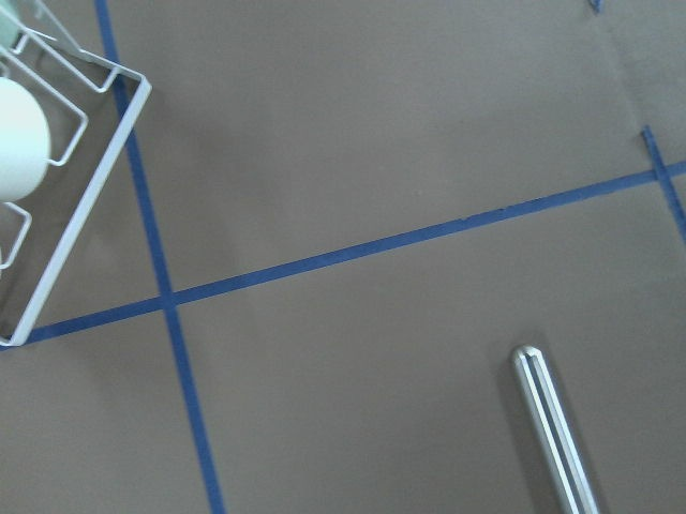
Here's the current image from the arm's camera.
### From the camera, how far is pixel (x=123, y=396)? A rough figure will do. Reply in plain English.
Estimated at 36 centimetres.

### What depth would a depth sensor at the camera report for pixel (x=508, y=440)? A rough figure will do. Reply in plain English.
That's 36 centimetres.

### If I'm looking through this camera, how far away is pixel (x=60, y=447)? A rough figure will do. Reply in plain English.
It's roughly 35 centimetres from the lens.

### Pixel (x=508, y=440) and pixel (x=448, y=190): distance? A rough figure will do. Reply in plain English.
It comes to 19 centimetres.

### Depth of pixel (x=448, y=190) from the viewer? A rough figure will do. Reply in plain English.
Close to 39 centimetres.

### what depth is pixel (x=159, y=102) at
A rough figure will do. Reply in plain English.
Pixel (x=159, y=102) sits about 39 centimetres away.

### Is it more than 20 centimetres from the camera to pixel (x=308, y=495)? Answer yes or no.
Yes

